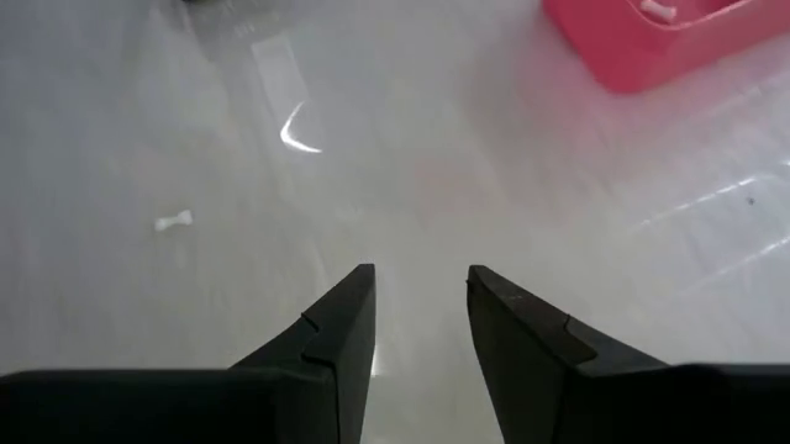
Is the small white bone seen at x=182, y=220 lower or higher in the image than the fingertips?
higher

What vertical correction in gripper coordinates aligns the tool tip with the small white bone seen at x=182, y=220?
4.2 cm down

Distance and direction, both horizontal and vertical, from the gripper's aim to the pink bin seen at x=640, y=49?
13.3 cm to the right / 6.7 cm up

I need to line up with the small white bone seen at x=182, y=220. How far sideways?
15.8 cm to the left

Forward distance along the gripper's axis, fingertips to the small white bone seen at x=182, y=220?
around 16.5 cm

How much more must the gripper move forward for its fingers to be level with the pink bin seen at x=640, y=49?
around 15.7 cm

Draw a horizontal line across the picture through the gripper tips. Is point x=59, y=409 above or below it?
below

